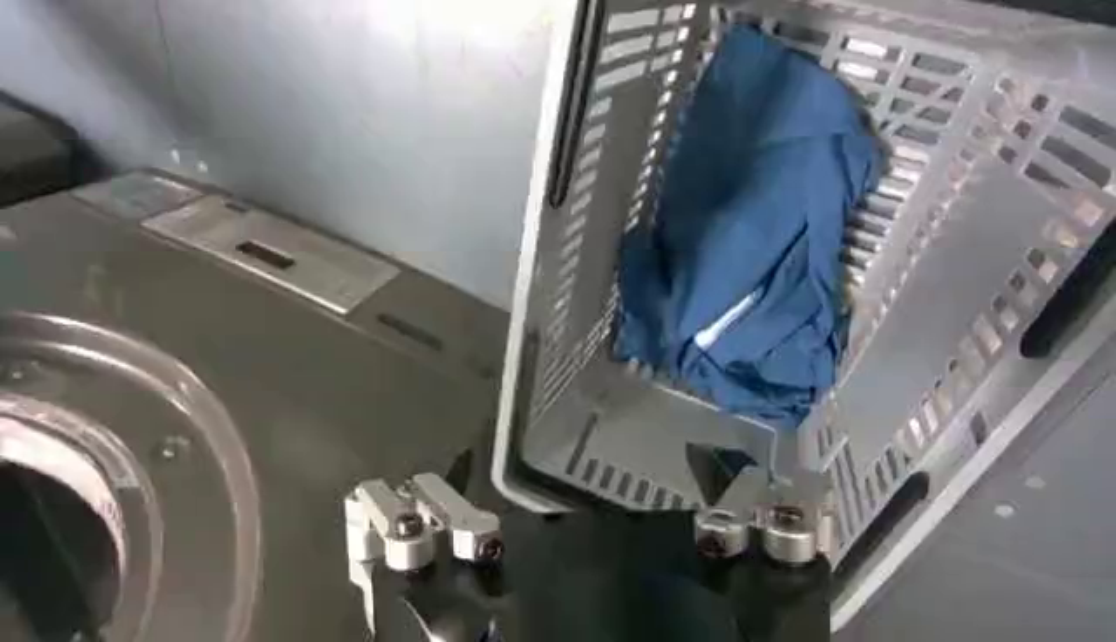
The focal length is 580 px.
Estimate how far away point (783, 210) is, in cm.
44.1
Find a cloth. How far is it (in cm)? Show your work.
Location: (750, 227)
Opposite edges: (692, 389), (837, 77)
Size in pixels = sqrt((837 - 692)**2 + (389 - 77)**2) = 344 px
Actual size ~ 28.9 cm
Depth = focal length * actual size / size in pixels = 580 * 28.9 / 344 = 48.7 cm
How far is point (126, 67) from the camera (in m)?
0.648
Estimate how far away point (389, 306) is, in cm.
63.2
